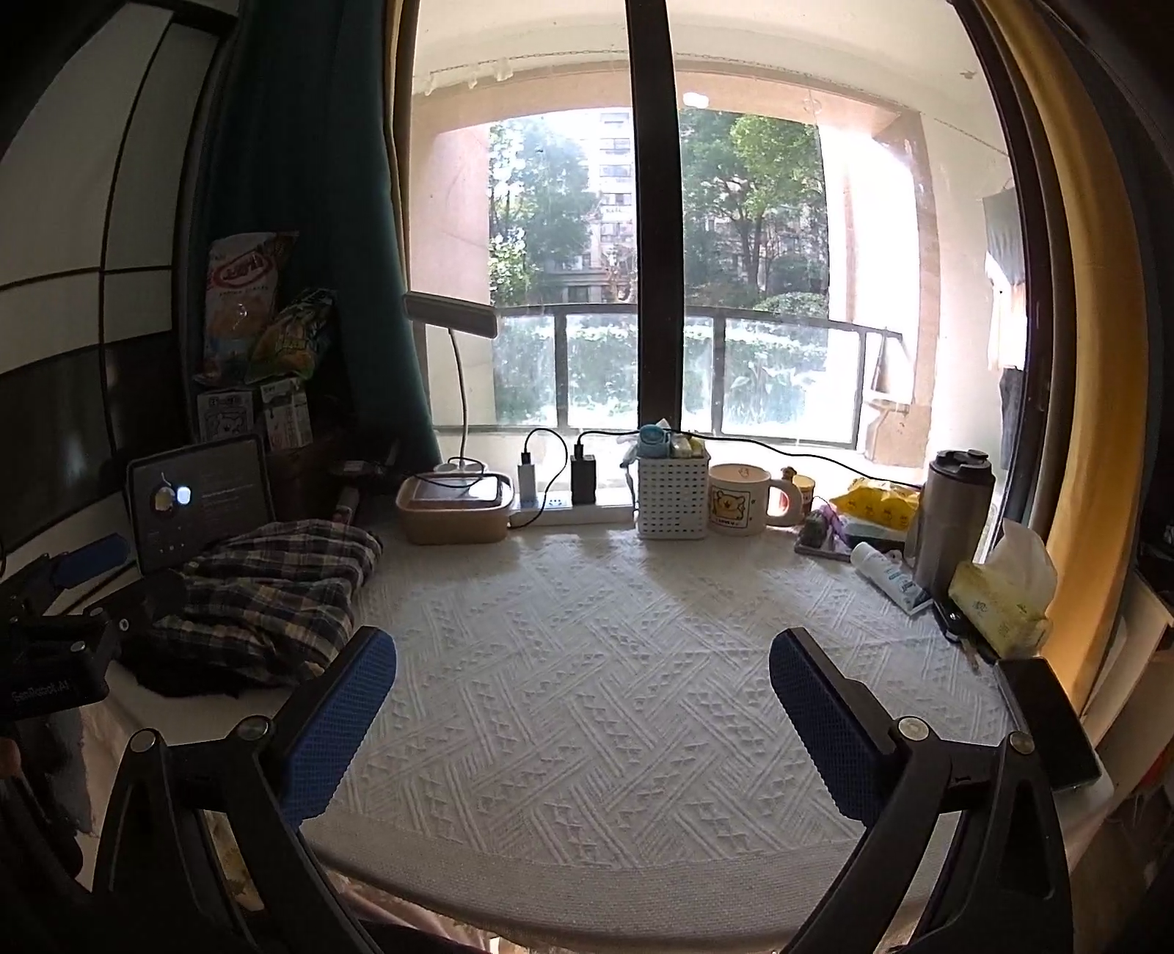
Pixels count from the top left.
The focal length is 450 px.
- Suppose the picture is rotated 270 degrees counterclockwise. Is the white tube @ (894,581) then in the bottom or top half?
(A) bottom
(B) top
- (A)
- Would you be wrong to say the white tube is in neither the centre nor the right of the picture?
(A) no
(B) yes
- (B)
